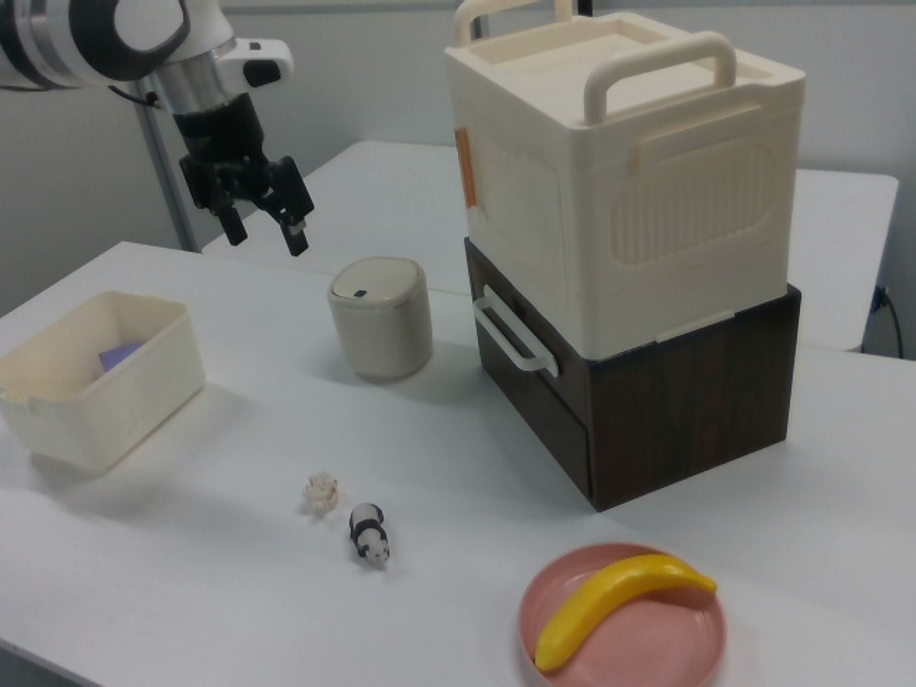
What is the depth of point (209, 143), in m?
0.823
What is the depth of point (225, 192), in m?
0.895
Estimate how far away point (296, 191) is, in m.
0.854
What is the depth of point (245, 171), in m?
0.855
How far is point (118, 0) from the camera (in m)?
0.673
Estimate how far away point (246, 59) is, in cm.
79.2
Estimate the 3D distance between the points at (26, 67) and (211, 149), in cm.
17.0
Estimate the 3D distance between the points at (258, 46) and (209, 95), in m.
0.069
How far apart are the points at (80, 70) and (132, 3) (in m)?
0.068
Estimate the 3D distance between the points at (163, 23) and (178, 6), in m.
0.024
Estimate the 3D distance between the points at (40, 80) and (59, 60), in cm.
4.9
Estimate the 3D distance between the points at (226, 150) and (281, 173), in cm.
5.5
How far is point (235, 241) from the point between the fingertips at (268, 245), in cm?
4.4
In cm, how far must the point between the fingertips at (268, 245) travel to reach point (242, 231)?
4.5
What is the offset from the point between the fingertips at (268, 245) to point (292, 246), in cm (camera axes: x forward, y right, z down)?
-3.9, 3.4, 0.6
